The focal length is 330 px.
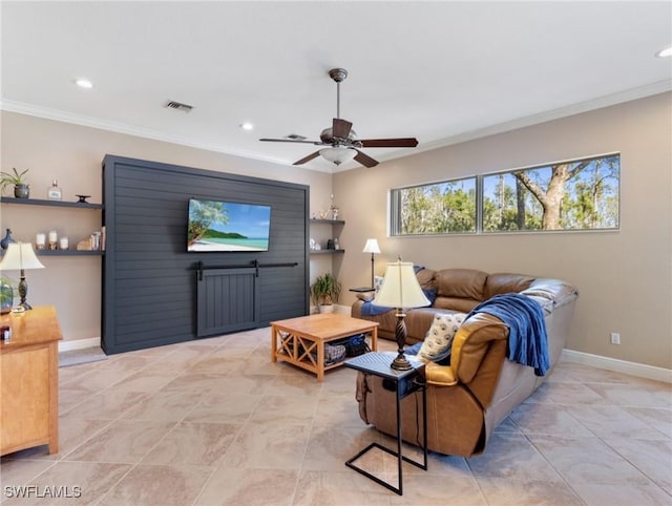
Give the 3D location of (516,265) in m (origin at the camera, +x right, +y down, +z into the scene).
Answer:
(2.38, 0.16, 4.43)

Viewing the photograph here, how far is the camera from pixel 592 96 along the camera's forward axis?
365cm

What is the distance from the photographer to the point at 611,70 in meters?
3.13

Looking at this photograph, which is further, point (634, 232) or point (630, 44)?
point (634, 232)

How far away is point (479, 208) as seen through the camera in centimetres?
489

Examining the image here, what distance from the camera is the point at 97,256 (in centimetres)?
431

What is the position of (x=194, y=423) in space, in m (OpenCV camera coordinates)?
(-1.08, 1.31, 2.56)

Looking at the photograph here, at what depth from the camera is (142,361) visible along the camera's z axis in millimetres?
3902

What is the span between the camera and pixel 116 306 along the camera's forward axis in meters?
4.14

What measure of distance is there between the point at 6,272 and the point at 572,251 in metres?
6.57

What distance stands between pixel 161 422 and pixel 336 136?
107 inches

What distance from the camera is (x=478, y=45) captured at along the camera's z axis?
2.71 meters

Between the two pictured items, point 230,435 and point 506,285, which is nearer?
point 230,435

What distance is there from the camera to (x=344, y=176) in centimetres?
679

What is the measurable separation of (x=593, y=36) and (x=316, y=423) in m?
3.70

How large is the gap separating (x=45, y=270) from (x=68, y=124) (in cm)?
181

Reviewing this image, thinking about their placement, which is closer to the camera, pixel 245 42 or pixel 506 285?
pixel 245 42

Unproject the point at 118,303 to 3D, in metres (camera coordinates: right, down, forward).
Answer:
(-2.71, 0.63, 4.16)

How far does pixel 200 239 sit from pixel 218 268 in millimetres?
518

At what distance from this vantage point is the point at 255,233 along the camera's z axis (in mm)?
5312

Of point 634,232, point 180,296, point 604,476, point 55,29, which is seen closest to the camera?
point 604,476

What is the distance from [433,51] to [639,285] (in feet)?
10.5

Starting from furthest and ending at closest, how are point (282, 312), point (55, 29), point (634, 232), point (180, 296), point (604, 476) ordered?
1. point (282, 312)
2. point (180, 296)
3. point (634, 232)
4. point (55, 29)
5. point (604, 476)
